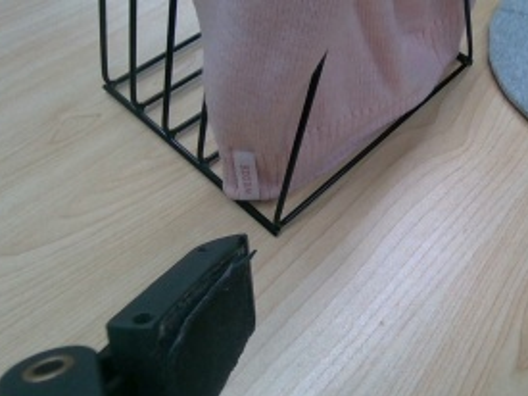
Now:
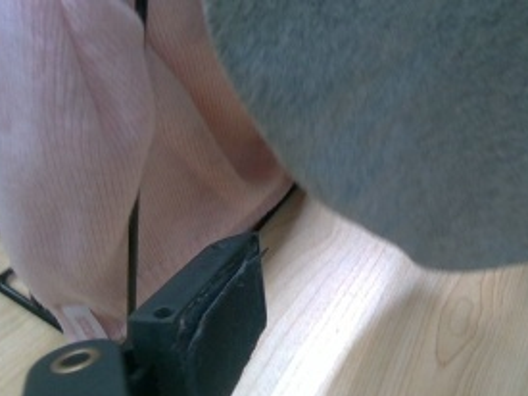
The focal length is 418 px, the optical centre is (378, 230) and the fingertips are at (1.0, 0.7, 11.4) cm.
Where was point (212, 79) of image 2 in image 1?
out of view
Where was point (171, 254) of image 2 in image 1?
[330, 121]
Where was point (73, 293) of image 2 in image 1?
[248, 136]
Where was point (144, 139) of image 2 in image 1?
out of view
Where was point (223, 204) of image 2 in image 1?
[386, 78]
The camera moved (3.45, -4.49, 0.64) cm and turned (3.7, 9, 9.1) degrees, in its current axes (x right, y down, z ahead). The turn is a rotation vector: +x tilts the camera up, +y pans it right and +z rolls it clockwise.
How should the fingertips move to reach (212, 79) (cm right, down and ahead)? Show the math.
Same point in image 1: out of view, so can't triangulate
Estimated depth ~ 17.2 cm
Right of the camera = (x - centre x) * depth / focal length = (212 - 378) * 17.2 / 418 = -6.8 cm
Down from the camera = (y - centre y) * depth / focal length = (79 - 230) * 17.2 / 418 = -6.2 cm
From the fingertips = (right, down, depth) - fingertips = (-6.8, -6.2, 17.2) - (1.0, 0.7, 11.4) = (-7.8, -6.9, 5.8) cm
If I closed now, would that point be between the fingertips? no
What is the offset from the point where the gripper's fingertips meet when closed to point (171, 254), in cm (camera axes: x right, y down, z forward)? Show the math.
Same point in image 1: (330, 121)
Lens distortion: small
With the camera's turn undone = (330, 121) rotated by (-3.7, -9, -9.1) degrees = (248, 161)
Parallax in y = 161 - 254 = -93 px
Pixels from centre = 161 - 230 = -69 px
Depth = (focal length * move down - pixels from centre * move ahead) / parallax = (418 * (-4.49) - (-69) * 0.64) / (-93) = (-1876.82 - (-44.16)) / (-93) = -1832.66 / (-93) = 19.7 cm
Right of the camera = (x - centre x) * depth / focal length = (171 - 378) * 19.7 / 418 = -9.8 cm
Down from the camera = (y - centre y) * depth / focal length = (254 - 230) * 19.7 / 418 = 1.1 cm
From the fingertips = (right, down, depth) - fingertips = (-9.8, 1.1, 19.7) - (1.0, 0.7, 11.4) = (-10.8, 0.4, 8.3) cm
If I closed now, would that point be between the fingertips? no
